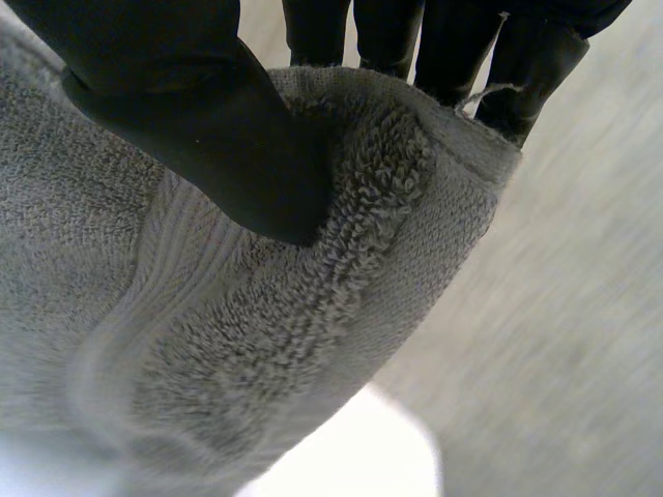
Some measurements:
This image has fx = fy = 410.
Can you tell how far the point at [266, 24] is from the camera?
The estimated depth of the point at [266, 24] from the camera is 64.0 cm.
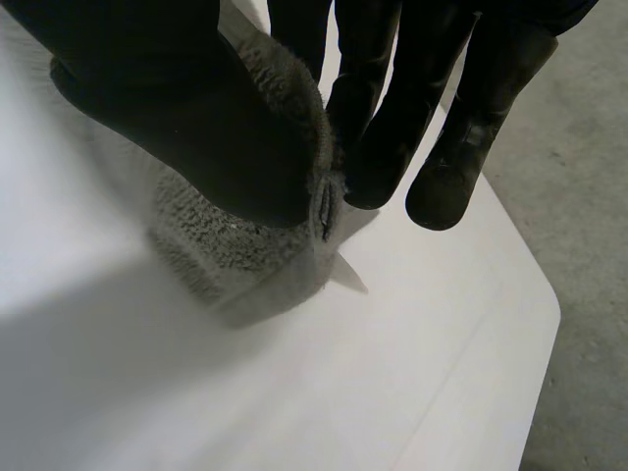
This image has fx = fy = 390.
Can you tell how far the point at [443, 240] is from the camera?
The estimated depth of the point at [443, 240] from the camera is 47.8 cm.
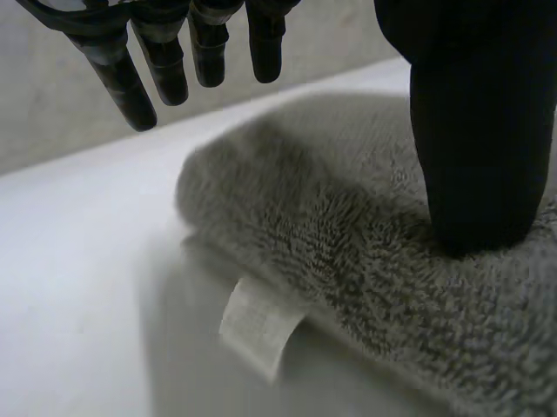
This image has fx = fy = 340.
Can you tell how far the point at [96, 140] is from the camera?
The estimated depth of the point at [96, 140] from the camera is 61.4 cm.
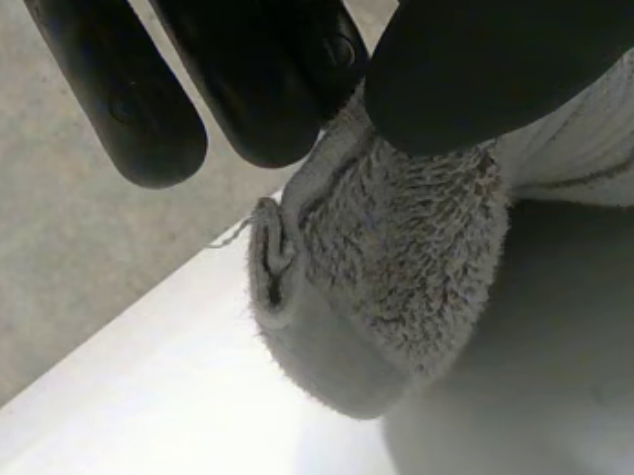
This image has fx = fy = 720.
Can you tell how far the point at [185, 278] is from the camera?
The estimated depth of the point at [185, 278] from the camera is 69.6 cm.
